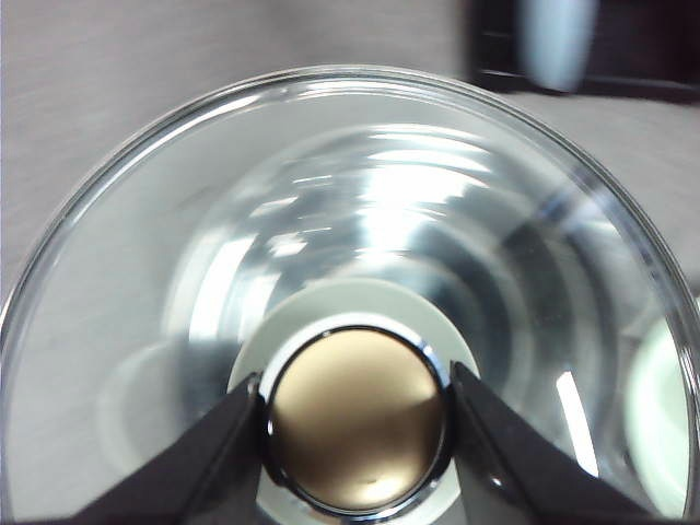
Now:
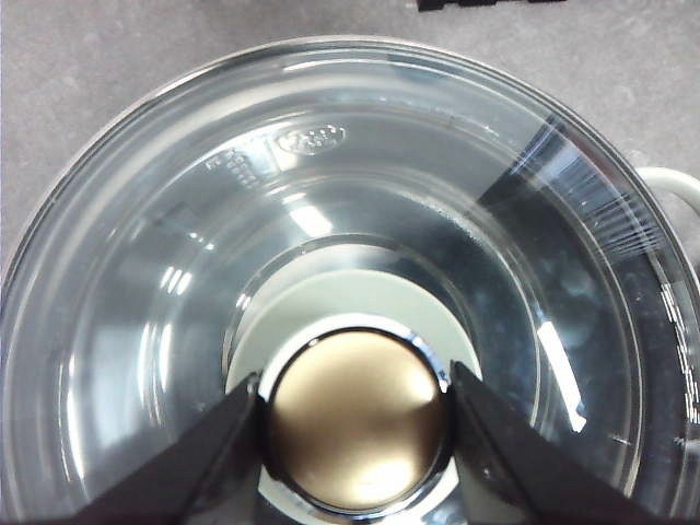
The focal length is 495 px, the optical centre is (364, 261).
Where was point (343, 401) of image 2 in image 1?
moved
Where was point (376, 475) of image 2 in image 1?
moved
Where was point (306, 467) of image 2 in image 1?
moved
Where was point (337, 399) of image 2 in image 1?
moved
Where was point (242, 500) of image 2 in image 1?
on the gripper
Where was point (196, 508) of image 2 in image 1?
on the gripper
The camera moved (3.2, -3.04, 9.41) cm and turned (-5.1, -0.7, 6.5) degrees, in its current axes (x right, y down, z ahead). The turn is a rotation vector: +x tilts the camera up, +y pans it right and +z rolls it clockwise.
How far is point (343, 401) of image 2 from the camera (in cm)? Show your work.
Match in image 1: it moved, so can't triangulate
Depth: about 10.3 cm
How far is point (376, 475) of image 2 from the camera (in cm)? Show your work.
Match in image 1: it moved, so can't triangulate
Depth: about 10.2 cm
